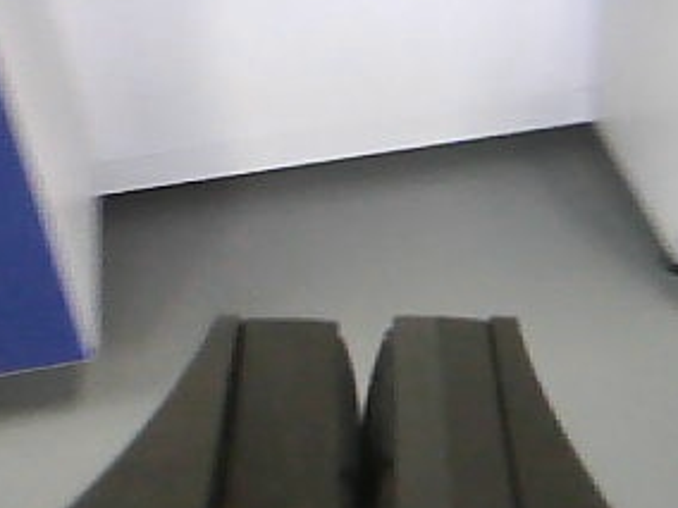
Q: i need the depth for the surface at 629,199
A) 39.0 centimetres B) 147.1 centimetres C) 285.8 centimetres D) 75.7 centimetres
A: B
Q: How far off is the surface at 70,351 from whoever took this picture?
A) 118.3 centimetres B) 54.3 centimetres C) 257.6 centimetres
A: A
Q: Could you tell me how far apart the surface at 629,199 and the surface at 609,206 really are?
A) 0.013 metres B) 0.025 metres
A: B
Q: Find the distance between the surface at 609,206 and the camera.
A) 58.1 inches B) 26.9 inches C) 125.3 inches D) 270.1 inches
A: A
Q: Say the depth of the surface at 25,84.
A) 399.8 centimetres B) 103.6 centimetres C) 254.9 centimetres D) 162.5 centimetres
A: B
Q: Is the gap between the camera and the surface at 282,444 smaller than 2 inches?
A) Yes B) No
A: B
